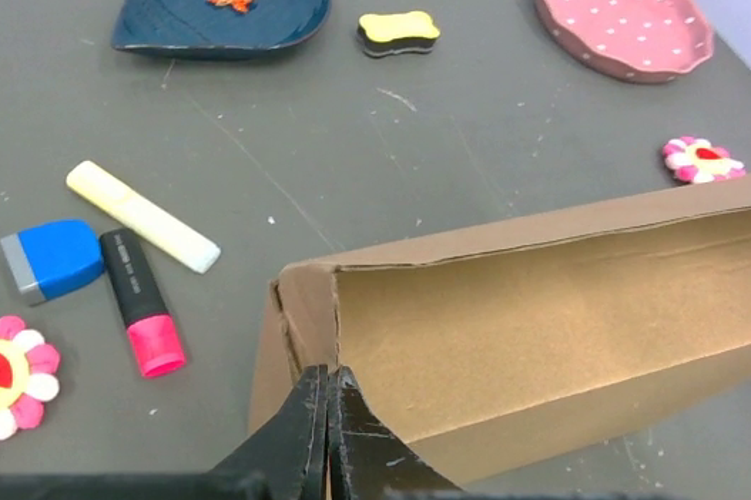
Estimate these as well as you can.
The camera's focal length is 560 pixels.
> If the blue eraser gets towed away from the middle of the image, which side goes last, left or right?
right
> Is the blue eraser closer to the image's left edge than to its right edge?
yes
